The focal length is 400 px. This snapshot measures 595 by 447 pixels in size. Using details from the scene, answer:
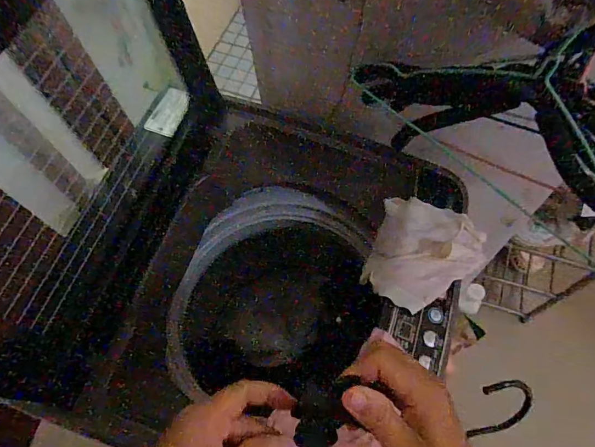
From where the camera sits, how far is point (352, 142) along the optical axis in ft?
1.927

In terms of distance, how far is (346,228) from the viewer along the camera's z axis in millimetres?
614

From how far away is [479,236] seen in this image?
558mm

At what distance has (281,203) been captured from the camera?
2.034 ft

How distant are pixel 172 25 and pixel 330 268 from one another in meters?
0.381

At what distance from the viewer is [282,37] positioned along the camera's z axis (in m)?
0.542

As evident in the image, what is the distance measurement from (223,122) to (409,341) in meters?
0.384

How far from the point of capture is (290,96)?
1.893 feet

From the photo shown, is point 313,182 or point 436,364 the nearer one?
point 436,364

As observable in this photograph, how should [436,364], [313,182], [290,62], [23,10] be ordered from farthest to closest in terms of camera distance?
[313,182] > [290,62] > [436,364] > [23,10]

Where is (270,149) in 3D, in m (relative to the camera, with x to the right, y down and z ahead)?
(-0.038, -0.106, 0.599)

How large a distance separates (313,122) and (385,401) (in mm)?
428

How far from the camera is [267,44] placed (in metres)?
0.547

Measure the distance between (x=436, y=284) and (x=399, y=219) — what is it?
0.343 feet

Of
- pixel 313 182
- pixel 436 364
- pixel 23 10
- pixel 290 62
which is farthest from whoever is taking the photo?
pixel 313 182

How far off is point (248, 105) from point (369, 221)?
0.239 metres

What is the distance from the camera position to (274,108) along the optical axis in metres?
0.583

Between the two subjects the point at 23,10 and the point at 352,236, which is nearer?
the point at 23,10

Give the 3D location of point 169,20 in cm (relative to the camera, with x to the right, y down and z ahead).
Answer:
(-14.6, -23.0, 48.3)

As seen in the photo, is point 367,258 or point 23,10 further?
point 367,258

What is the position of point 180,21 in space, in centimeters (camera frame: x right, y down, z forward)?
(-13.6, -23.4, 49.3)

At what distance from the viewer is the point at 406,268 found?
0.512 m

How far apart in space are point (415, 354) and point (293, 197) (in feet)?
0.943
